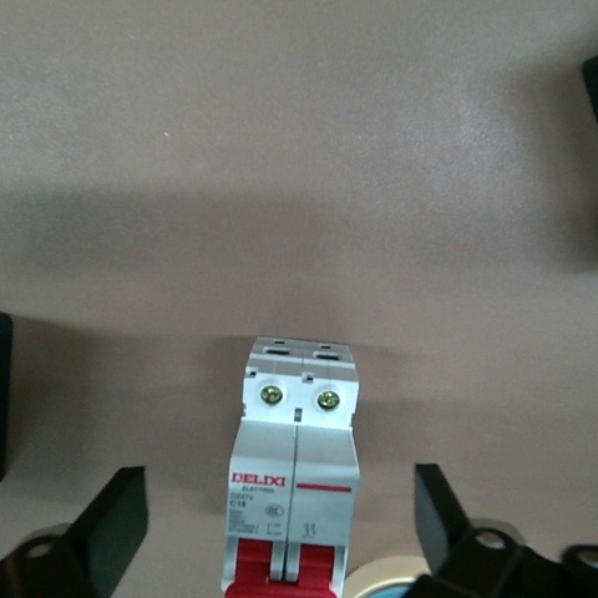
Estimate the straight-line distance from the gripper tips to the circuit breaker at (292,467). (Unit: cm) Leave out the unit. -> 3
